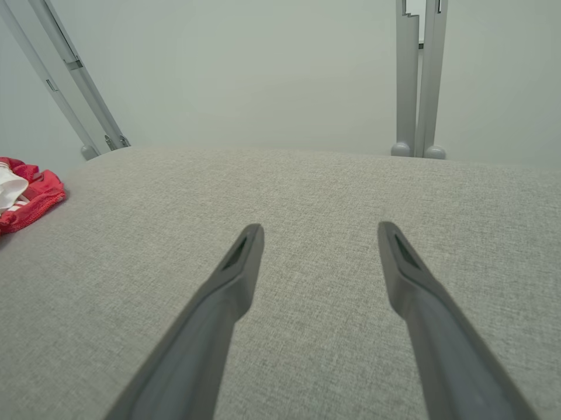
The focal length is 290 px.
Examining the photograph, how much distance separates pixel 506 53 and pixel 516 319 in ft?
1.480

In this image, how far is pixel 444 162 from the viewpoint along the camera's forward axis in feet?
0.918

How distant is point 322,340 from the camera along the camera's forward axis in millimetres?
151

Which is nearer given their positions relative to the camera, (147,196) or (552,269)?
(552,269)

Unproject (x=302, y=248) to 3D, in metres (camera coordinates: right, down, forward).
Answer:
(0.017, 0.028, 0.207)

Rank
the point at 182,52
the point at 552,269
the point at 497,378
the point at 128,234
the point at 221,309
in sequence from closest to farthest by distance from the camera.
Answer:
the point at 497,378, the point at 221,309, the point at 552,269, the point at 128,234, the point at 182,52

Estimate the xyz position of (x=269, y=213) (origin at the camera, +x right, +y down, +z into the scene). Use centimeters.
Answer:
(-0.8, 0.3, 25.2)

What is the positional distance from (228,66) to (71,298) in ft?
1.998

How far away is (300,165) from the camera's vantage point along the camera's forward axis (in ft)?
1.074

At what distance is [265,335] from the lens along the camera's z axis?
16.1 cm

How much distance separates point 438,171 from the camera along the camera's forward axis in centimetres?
26.3

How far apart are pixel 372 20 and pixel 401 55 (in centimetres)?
7.7

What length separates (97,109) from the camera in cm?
103.4

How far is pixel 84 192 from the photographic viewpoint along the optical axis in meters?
0.392

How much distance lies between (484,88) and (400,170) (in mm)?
311

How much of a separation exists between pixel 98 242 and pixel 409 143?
0.544 meters

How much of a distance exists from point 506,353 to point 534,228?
0.330 feet

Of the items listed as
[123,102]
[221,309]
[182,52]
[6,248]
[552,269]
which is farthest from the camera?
[123,102]

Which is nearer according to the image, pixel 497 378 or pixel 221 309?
pixel 497 378

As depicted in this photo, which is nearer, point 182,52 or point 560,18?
point 560,18

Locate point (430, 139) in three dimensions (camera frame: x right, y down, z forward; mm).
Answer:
(294, -139, 534)

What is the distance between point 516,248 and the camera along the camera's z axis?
6.52 inches

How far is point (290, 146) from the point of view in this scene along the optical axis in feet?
2.398
